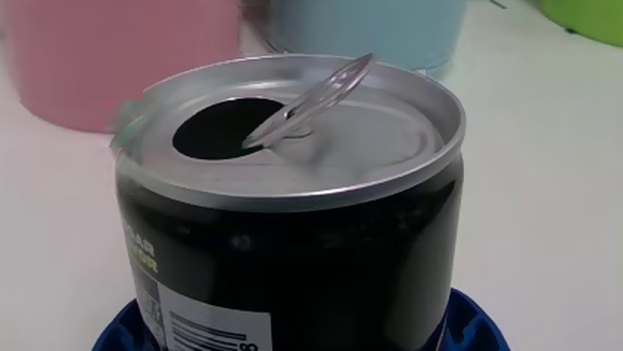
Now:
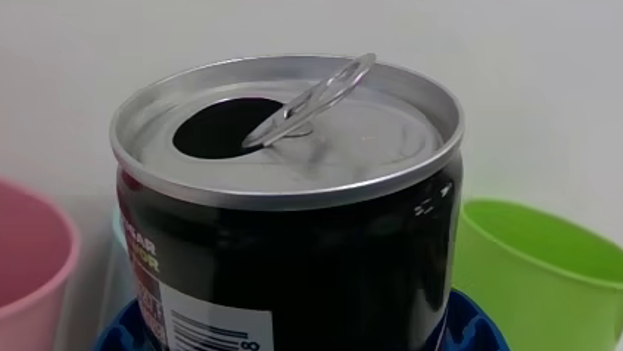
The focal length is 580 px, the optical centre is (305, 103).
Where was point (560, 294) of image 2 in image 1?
out of view
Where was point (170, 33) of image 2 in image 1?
out of view
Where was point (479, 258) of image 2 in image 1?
out of view
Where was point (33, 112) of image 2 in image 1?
out of view
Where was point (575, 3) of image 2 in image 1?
out of view
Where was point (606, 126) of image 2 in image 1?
out of view
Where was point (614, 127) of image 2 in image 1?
out of view
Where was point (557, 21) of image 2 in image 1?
out of view
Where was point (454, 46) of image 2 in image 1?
out of view
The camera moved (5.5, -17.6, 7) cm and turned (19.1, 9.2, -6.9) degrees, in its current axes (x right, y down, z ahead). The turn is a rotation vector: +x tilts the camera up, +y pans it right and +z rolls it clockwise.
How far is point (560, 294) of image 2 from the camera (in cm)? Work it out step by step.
Match in image 1: out of view, so can't triangulate
Estimated depth ≈ 44.7 cm
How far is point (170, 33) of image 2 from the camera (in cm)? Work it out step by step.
Match in image 1: out of view, so can't triangulate
Estimated depth ≈ 38.5 cm
